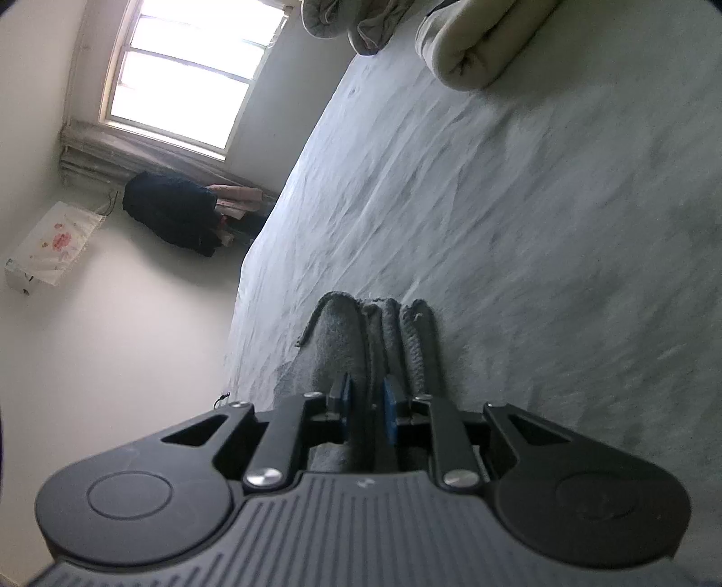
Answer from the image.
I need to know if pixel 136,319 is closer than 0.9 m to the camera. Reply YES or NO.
NO
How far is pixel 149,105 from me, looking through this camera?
1.84 m
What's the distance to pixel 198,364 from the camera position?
1.81 m
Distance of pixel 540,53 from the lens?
0.18 m
